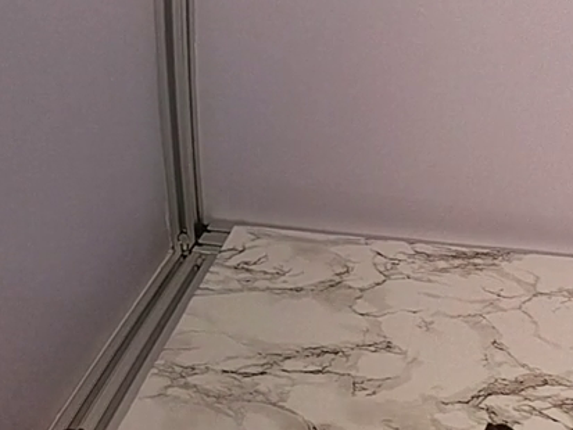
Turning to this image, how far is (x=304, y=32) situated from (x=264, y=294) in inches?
9.82

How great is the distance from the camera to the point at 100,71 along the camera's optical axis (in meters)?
0.34

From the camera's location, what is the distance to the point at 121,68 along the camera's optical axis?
14.66 inches

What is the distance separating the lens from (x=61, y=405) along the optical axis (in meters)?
0.31

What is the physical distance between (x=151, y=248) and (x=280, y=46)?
241 millimetres

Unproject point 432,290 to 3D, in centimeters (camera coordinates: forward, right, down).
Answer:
(39.7, 12.9, 6.7)

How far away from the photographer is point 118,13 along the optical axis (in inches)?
13.94

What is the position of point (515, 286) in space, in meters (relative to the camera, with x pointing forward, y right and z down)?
(0.400, 0.214, 0.066)

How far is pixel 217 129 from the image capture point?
49.1 centimetres

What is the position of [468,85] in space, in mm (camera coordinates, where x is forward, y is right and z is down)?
(424, 178, -127)

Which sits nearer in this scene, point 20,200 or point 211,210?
point 20,200

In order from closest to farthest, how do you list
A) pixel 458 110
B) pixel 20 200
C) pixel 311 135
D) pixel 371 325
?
pixel 20 200 → pixel 371 325 → pixel 458 110 → pixel 311 135

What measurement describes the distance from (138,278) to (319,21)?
303 mm

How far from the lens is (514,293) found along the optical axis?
390 millimetres

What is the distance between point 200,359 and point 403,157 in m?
0.28

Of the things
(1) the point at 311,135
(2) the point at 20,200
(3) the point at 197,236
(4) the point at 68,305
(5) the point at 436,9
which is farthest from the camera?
(3) the point at 197,236

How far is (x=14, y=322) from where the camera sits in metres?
0.26

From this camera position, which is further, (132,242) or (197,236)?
(197,236)

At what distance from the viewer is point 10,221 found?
0.25m

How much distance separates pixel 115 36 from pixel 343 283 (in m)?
0.29

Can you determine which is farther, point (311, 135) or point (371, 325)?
point (311, 135)

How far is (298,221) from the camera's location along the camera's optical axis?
0.52 meters

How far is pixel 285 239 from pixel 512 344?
242mm
